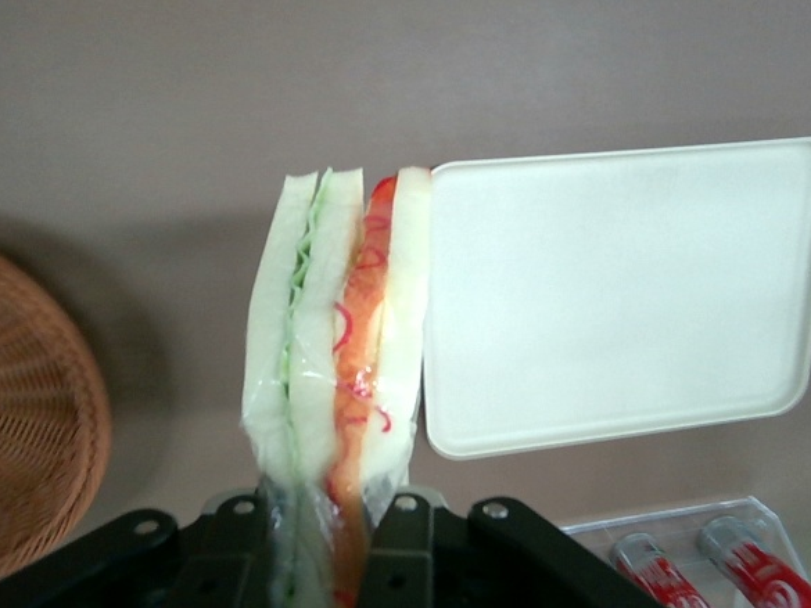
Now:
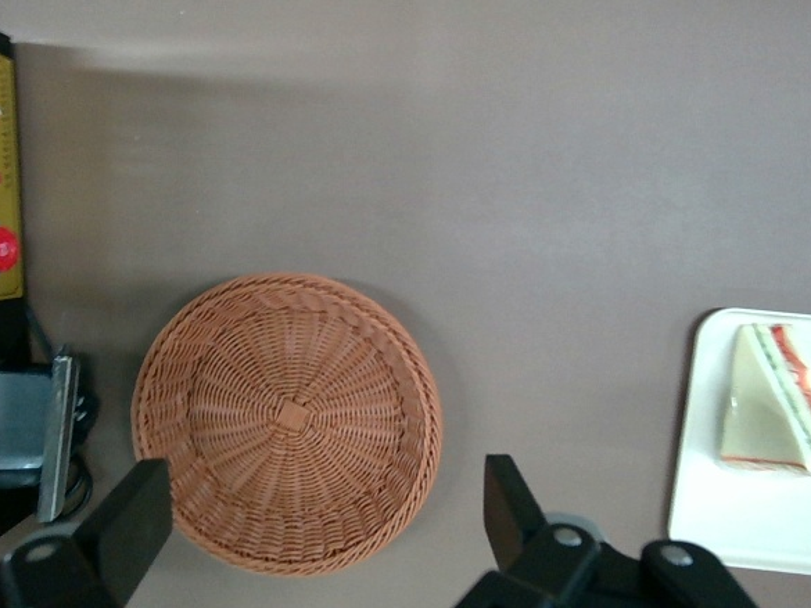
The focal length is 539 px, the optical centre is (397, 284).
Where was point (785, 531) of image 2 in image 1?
[550, 404]
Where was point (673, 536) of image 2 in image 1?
[434, 436]
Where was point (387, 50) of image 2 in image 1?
out of view
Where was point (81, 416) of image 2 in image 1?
out of view
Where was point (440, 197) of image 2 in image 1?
[40, 79]
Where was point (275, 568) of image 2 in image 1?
out of view
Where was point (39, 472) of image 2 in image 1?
out of view
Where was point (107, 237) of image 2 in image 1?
out of view
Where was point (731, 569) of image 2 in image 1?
[502, 455]
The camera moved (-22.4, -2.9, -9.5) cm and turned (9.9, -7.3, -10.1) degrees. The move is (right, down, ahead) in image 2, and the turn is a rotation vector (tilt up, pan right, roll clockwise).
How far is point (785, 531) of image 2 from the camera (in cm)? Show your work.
In image 1: (550, 404)
Lens distortion: small
Corrected for the turn = (550, 404) rotated by (-9.9, 7.3, 10.1) degrees = (604, 549)
Parallax in x = 604 - 785 = -181 px
Pixels from centre = 604 - 397 = 207 px
Depth = (focal length * move right - pixels from centre * move ahead) / parallax = (539 * (-22.4) - 207 * (-9.5)) / (-181) = (-12073.6 - (-1966.5)) / (-181) = -10107.1 / (-181) = 55.8 cm
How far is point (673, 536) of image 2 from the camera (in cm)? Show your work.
In image 1: (434, 436)
Lens distortion: small
Corrected for the turn = (434, 436) rotated by (-9.9, 7.3, 10.1) degrees = (470, 557)
Parallax in x = 470 - 673 = -203 px
Pixels from centre = 470 - 397 = 73 px
Depth = (focal length * move right - pixels from centre * move ahead) / parallax = (539 * (-22.4) - 73 * (-9.5)) / (-203) = (-12073.6 - (-693.5)) / (-203) = -11380.1 / (-203) = 56.1 cm
